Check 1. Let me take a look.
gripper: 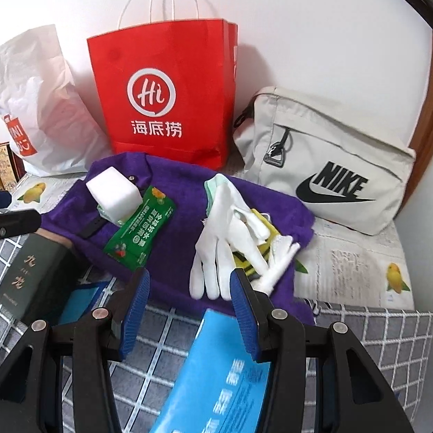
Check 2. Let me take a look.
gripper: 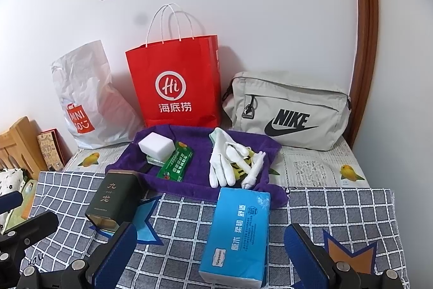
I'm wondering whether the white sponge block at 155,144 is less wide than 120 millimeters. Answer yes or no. yes
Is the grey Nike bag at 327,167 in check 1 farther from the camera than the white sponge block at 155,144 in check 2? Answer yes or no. no
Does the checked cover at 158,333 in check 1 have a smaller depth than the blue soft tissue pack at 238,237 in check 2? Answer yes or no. yes
